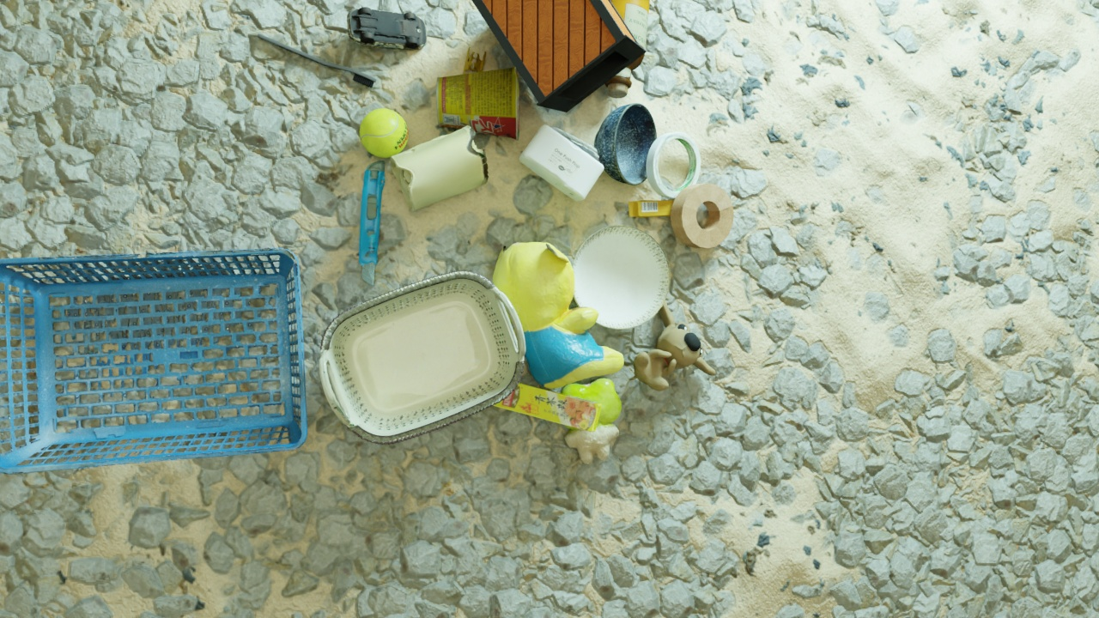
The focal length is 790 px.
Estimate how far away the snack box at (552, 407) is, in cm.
108.8
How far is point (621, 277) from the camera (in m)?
1.089
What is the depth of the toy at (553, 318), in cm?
106.5
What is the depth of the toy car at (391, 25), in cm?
109.3
